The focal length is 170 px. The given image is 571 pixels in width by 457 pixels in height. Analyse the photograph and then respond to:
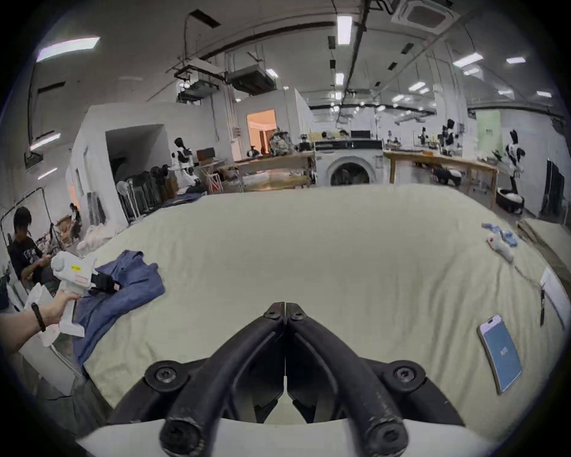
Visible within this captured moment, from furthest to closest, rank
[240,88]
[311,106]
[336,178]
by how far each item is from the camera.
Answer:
[311,106] → [240,88] → [336,178]

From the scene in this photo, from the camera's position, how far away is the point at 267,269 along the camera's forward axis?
38.1 centimetres

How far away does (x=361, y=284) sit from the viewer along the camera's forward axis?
0.985 ft

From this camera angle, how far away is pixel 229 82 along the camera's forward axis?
398.9 centimetres

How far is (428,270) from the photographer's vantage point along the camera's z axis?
0.282 m

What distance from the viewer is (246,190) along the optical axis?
191.3 centimetres

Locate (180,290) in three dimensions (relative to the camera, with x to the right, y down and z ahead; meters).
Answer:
(-0.243, 0.142, 0.334)

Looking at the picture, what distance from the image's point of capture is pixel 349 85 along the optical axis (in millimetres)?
5733

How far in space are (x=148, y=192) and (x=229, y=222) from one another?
195.56 inches

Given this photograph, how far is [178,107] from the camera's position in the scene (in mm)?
3876

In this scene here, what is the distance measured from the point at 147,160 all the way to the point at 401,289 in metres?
6.631

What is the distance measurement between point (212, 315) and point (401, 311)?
333 mm

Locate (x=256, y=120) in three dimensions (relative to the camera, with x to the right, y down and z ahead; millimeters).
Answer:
(-1132, -4158, 5789)

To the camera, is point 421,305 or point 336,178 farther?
point 336,178

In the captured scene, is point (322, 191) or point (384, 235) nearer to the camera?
point (384, 235)

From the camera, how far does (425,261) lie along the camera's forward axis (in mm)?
309

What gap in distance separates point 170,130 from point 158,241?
5262 mm

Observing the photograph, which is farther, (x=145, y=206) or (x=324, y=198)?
(x=145, y=206)

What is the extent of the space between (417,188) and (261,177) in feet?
5.757

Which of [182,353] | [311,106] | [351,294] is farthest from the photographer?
[311,106]

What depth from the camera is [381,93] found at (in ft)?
17.706

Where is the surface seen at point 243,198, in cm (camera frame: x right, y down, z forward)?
(-23.8, -17.0, 95.5)

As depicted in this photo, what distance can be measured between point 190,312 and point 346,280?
12.41 inches
